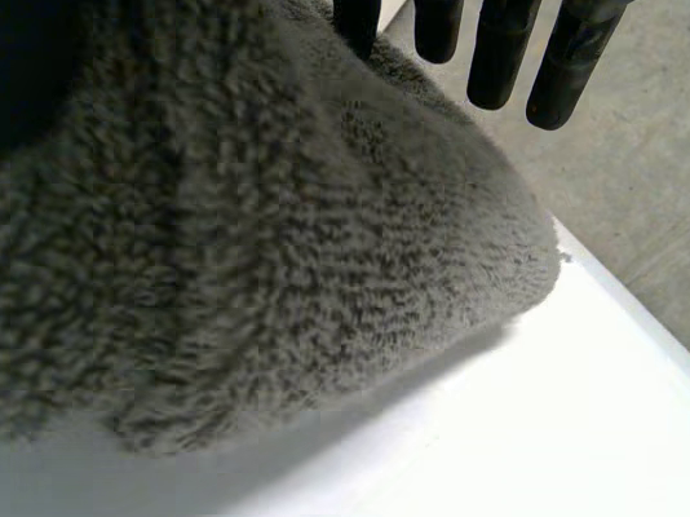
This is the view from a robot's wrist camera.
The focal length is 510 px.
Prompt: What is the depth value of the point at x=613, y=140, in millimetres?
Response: 643mm

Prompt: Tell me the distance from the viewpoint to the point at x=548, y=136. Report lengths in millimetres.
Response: 695mm

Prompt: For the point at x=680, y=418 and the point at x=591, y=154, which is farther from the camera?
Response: the point at x=591, y=154

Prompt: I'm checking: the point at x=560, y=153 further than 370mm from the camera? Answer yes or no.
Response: yes

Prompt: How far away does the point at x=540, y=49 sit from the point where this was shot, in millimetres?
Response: 707mm

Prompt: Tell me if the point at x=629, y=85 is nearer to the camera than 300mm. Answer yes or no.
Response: no

